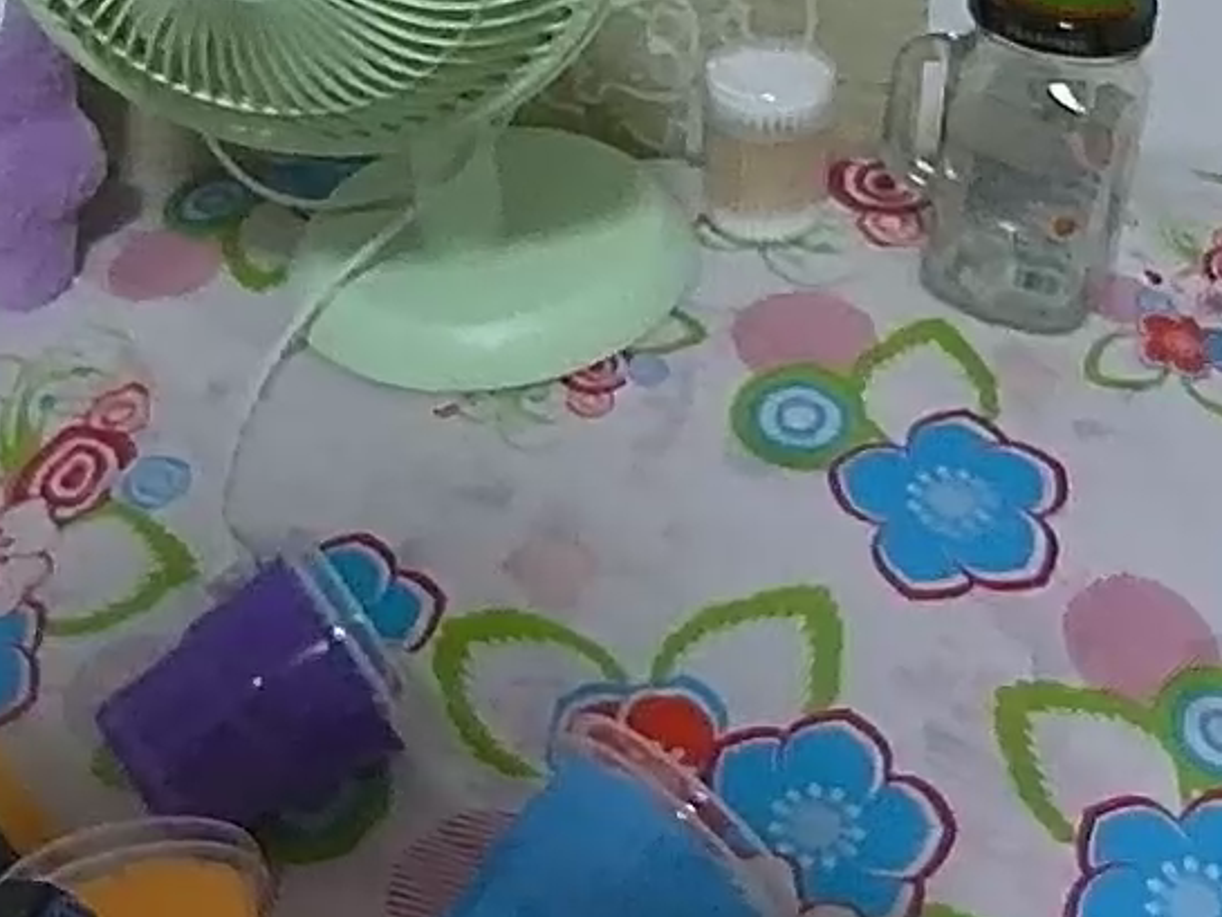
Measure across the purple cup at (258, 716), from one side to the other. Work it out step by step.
Physical size ~ 6.1 cm
Edge pixels: (196, 621), (315, 803)
Size in pixels = sqrt((315 - 196)**2 + (803 - 621)**2) = 217 px
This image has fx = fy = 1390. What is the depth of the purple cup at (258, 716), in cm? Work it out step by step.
Depth = focal length * physical size / size in pixels = 1390 * 6.1 / 217 = 39.1 cm
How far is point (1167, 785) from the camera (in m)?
0.40
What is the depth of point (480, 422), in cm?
52.0
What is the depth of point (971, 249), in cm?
53.5
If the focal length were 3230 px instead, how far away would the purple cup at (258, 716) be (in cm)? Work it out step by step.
Depth = focal length * physical size / size in pixels = 3230 * 6.1 / 217 = 90.8 cm
